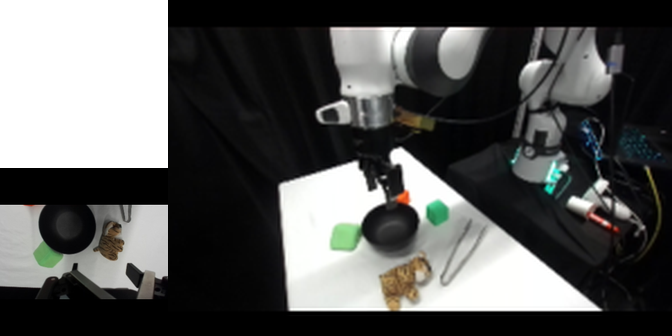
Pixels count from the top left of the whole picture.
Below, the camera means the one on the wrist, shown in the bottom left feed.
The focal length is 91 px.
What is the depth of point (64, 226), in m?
0.342
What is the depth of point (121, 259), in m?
0.414
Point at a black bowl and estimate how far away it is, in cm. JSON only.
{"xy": [67, 228], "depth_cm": 34.5}
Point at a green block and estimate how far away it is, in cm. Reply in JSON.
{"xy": [46, 255], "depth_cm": 33.5}
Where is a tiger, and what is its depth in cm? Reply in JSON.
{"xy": [109, 244], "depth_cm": 31.6}
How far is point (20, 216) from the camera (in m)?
0.321
